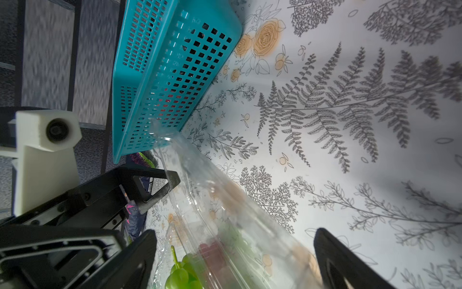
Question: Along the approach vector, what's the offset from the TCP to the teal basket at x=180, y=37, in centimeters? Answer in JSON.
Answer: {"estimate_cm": 15}

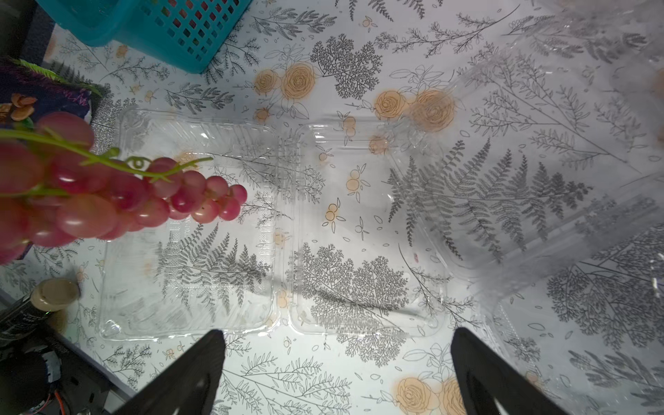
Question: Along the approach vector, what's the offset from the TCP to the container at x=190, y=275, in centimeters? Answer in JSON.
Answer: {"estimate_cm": 14}

